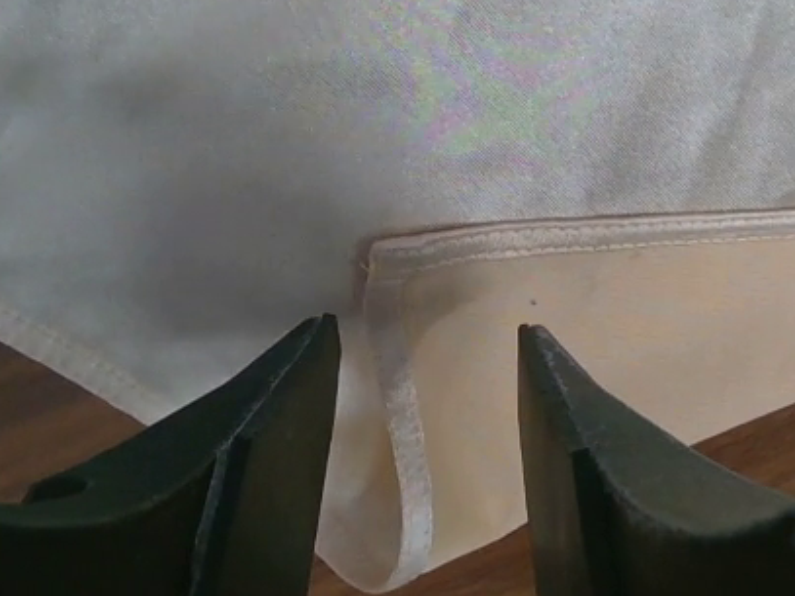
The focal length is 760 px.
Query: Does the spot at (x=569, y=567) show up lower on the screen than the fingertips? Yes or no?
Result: Yes.
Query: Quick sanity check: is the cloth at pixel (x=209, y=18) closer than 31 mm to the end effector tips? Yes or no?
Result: No.
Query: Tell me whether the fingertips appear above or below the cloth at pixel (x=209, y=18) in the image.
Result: Below.
